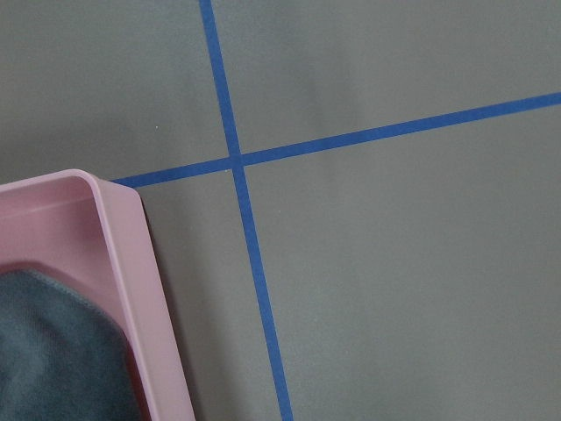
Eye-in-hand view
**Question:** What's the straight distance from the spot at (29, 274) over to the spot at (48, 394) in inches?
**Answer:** 3.8 inches

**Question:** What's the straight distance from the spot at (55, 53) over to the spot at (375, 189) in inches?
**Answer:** 11.5 inches

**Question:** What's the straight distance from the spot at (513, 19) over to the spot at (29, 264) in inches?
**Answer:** 18.2 inches

